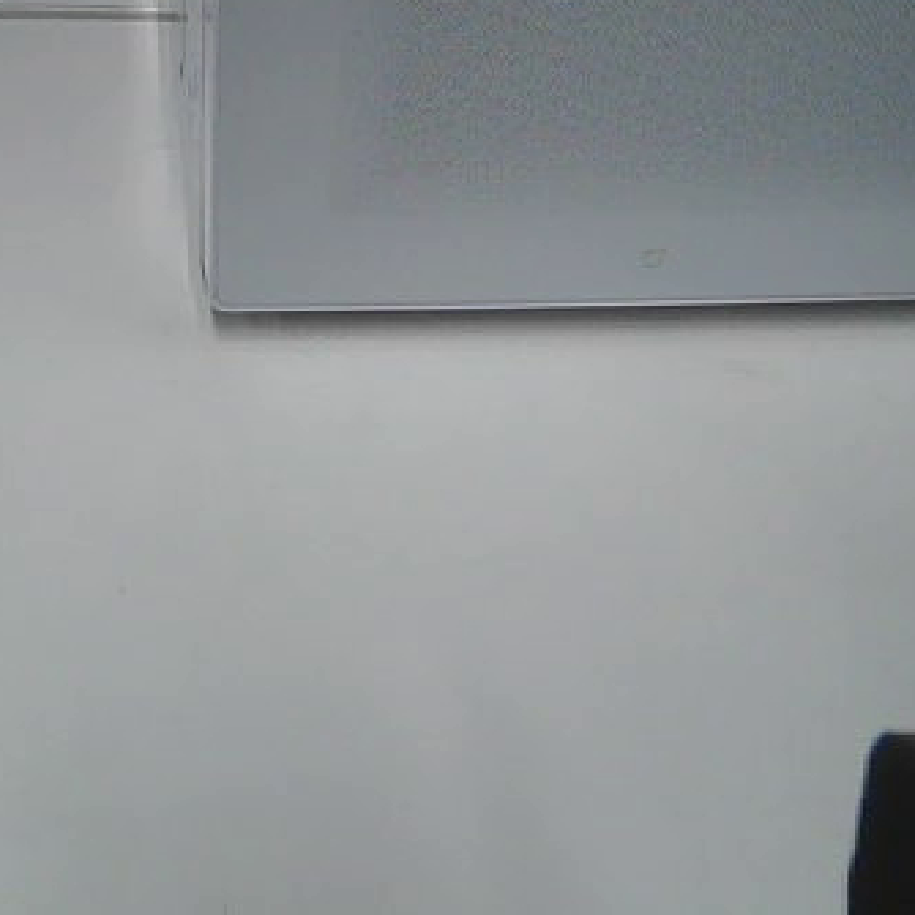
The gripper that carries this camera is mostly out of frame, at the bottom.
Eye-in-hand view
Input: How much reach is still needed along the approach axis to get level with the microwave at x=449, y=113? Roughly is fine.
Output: 0.40 m
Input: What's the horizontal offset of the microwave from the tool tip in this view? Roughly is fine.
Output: Right: 0.05 m
